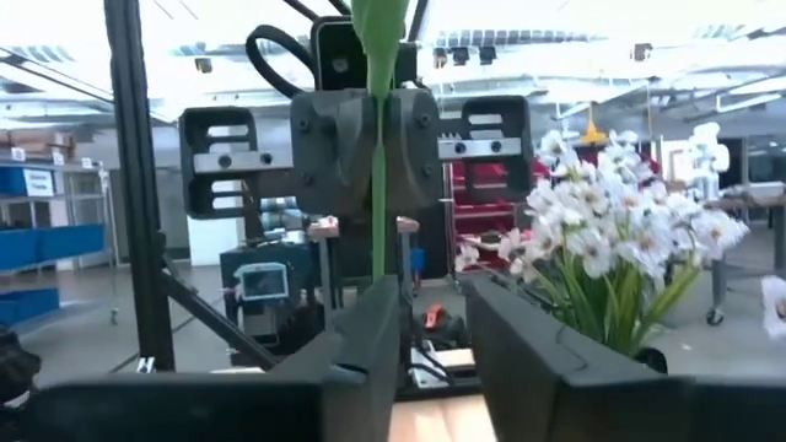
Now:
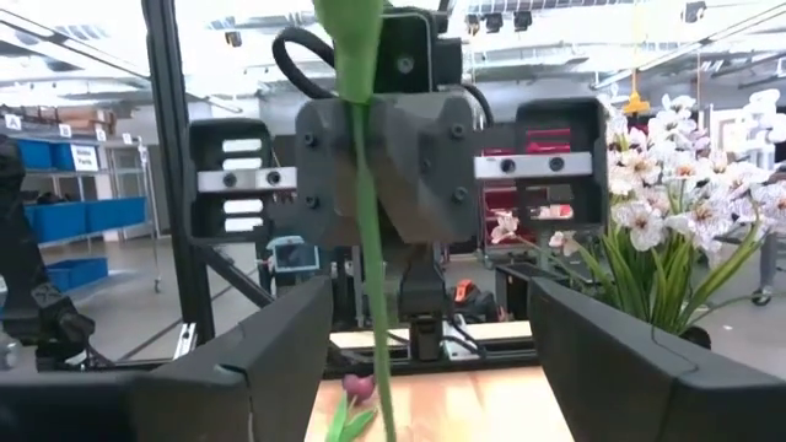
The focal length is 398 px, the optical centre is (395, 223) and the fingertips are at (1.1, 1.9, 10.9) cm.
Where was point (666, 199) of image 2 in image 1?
[614, 229]
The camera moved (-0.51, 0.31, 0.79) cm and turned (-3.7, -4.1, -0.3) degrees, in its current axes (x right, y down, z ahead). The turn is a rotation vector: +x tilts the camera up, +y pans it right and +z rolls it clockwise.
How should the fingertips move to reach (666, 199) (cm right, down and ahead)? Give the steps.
In image 1: (614, 229)
Lens distortion: small, but the shift is too small to rely on once the turn is undone
Depth by eye ≈ 29.0 cm
Right of the camera ≈ 20.0 cm
Down from the camera ≈ -1.7 cm
Offset = (right, down, depth) - fingertips = (20.0, -1.7, 29.0) - (1.1, 1.9, 10.9) = (18.9, -3.6, 18.1) cm
Is that point where the fingertips would close? no
